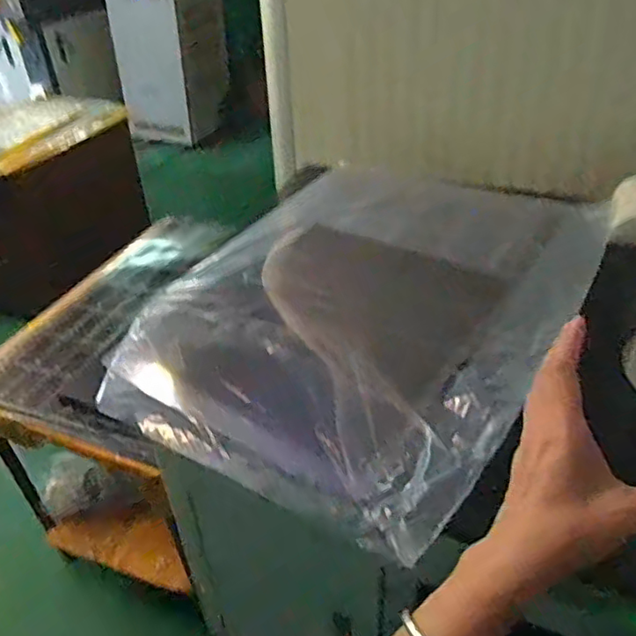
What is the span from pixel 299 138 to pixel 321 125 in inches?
2.39

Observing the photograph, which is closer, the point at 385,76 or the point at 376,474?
the point at 376,474

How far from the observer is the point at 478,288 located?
856 mm

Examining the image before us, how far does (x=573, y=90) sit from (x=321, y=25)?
0.509 meters

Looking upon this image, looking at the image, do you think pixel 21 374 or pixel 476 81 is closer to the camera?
pixel 21 374

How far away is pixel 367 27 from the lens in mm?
1188

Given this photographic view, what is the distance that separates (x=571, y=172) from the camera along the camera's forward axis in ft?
4.060

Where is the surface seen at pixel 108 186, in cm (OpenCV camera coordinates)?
(-73.7, -46.0, 207.1)

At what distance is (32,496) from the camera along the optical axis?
123.4 cm

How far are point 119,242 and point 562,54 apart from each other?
1.533 metres

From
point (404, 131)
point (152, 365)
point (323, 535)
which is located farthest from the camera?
point (404, 131)

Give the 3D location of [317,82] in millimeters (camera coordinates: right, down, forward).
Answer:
(-2, -503, 1267)

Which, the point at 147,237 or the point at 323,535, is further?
the point at 147,237

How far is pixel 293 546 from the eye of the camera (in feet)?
1.702

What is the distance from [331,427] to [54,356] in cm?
68.7

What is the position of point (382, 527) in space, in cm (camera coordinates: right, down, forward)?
(5.6, 18.5, 52.1)

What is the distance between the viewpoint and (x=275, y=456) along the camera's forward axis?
0.587 metres

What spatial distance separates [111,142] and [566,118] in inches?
60.66

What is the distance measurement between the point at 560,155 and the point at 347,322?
29.61 inches

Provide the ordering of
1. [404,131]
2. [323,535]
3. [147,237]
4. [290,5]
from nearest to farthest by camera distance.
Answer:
[323,535], [290,5], [404,131], [147,237]

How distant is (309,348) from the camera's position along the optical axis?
702 millimetres

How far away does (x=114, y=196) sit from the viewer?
6.894ft

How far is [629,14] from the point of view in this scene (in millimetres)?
1035
